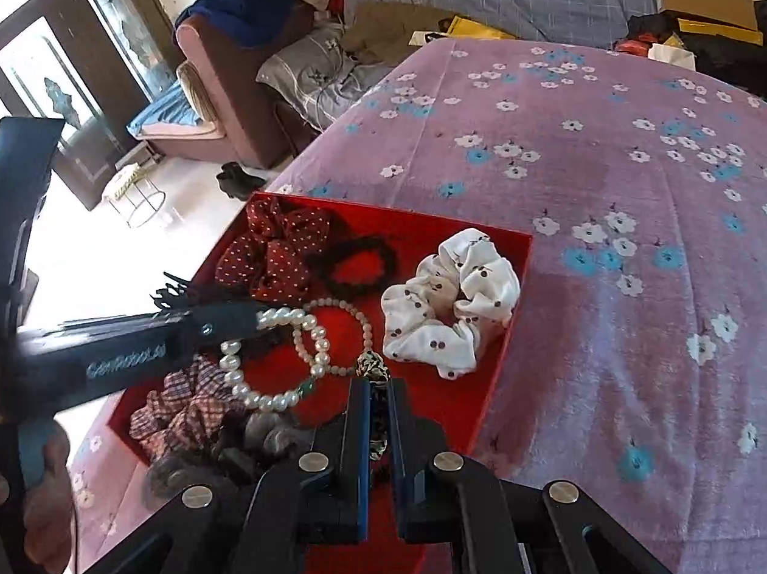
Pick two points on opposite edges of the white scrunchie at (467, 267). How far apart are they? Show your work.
True size ≈ 8.2 cm
Opposite edges: (395, 359), (510, 263)
Size in the image = √((510 − 395)² + (359 − 263)²) = 150 px
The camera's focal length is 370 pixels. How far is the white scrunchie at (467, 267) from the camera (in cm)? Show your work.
Depth = focal length × true size ÷ size in the image = 370 × 8.2 ÷ 150 = 20.2 cm
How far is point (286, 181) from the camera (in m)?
0.370
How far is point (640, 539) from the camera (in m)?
0.126
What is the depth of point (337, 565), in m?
0.163
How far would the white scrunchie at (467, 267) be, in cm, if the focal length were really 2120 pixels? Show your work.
Depth = focal length × true size ÷ size in the image = 2120 × 8.2 ÷ 150 = 115.9 cm
